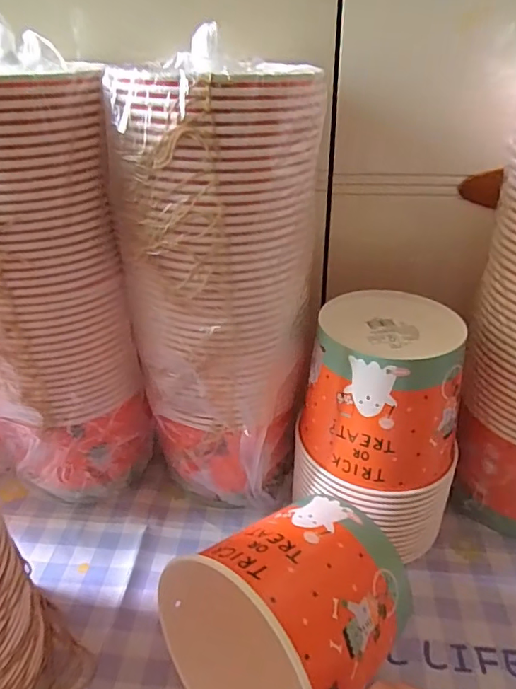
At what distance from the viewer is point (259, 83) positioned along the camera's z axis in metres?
0.338

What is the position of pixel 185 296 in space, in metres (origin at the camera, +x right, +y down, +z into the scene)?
(-0.059, -0.039, 0.407)

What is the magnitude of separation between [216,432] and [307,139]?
27.3 centimetres

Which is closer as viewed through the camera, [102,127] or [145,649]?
[102,127]

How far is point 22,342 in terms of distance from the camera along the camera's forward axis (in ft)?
1.460

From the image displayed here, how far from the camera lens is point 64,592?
0.483 meters

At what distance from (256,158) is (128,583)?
0.413 meters

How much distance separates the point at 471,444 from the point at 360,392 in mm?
175

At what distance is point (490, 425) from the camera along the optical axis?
1.571 ft

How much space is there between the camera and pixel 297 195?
389 mm

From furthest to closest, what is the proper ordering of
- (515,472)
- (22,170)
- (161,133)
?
1. (515,472)
2. (22,170)
3. (161,133)

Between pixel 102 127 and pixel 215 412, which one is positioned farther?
pixel 215 412

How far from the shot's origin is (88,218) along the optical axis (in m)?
0.418

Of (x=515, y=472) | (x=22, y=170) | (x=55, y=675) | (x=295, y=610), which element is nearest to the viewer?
(x=295, y=610)

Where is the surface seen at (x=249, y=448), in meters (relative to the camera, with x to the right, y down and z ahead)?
(-0.008, 0.099, 0.474)

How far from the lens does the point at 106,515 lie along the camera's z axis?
56.0 centimetres

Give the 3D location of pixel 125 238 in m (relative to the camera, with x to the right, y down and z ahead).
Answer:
(-0.111, -0.088, 0.418)

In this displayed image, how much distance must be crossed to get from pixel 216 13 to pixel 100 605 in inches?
26.99

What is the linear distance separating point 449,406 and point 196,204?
0.273m

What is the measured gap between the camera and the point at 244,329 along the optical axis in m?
0.427

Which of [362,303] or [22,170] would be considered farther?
[362,303]

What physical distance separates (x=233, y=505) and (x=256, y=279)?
27.2cm

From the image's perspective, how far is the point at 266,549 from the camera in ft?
1.137
